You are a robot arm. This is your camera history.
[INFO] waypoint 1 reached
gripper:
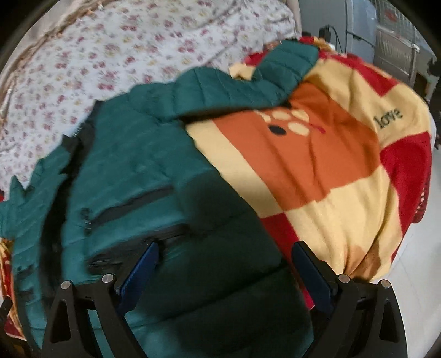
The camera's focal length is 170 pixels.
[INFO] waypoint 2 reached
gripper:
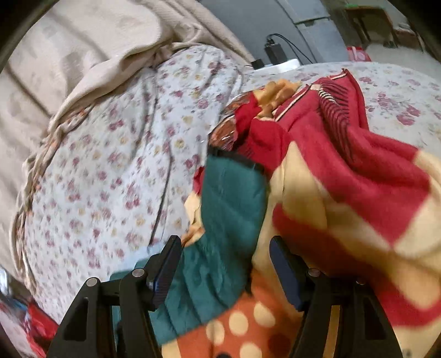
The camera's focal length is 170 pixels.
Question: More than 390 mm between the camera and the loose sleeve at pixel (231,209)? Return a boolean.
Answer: false

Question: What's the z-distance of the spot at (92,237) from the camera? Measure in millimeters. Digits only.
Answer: 397

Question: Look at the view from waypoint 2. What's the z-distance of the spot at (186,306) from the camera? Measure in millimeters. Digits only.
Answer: 217

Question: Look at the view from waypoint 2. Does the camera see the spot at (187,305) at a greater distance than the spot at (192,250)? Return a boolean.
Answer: false

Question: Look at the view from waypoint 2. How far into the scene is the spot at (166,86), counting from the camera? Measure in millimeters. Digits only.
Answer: 383

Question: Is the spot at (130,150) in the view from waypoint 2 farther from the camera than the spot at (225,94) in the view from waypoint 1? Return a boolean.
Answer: true

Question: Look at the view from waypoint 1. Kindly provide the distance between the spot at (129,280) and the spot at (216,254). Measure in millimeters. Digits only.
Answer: 57

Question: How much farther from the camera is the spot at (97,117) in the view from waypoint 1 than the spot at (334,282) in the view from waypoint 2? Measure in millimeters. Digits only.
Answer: 225

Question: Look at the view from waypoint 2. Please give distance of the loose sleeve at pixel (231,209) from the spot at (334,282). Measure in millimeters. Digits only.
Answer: 144

